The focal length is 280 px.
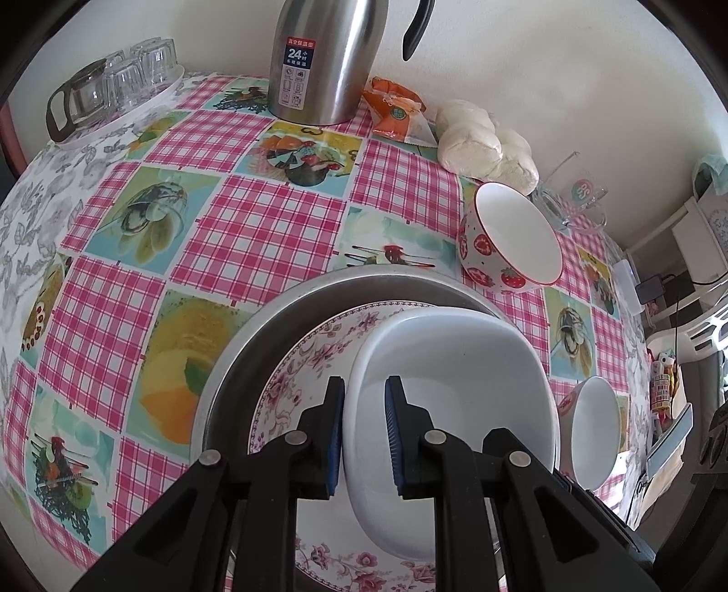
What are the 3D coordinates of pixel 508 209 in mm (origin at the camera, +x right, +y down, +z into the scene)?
(155, -111, 254)

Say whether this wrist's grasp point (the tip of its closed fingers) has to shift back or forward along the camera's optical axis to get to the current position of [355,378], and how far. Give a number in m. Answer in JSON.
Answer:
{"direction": "back", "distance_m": 0.038}

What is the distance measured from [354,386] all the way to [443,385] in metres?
0.09

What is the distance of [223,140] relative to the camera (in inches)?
9.63

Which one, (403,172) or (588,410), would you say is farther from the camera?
(403,172)

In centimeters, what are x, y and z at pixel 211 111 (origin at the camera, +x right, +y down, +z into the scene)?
(-20.4, -27.1, 26.2)

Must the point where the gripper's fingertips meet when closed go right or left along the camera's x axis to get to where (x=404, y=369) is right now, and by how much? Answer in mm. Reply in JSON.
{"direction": "right", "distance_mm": 24}

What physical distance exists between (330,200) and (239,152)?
12.2cm

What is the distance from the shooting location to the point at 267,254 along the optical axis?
0.21 m

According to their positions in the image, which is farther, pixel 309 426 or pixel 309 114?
pixel 309 114

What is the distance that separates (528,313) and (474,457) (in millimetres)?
252

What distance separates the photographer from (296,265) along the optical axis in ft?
0.71

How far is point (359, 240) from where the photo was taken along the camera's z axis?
0.783 ft

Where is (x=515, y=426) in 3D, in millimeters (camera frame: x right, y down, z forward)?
(87, 64, 133)

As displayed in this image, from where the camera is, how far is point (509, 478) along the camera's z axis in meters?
0.06

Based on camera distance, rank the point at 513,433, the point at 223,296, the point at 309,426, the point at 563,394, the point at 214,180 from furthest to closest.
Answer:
the point at 563,394, the point at 214,180, the point at 223,296, the point at 513,433, the point at 309,426

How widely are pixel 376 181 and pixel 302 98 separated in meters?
0.14

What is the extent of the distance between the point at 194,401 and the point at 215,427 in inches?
2.67

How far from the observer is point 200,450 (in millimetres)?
102

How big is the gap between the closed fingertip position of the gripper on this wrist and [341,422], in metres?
0.04

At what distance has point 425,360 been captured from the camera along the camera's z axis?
15.1 cm

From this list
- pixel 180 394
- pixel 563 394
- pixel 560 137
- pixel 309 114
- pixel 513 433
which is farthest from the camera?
pixel 560 137

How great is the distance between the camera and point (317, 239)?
0.23 metres

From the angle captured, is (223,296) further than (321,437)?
Yes

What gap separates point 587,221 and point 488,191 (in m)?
0.40

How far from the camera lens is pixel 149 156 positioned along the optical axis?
0.21 m

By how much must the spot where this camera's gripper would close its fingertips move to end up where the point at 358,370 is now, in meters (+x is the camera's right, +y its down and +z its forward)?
(-0.001, -0.015, -0.037)
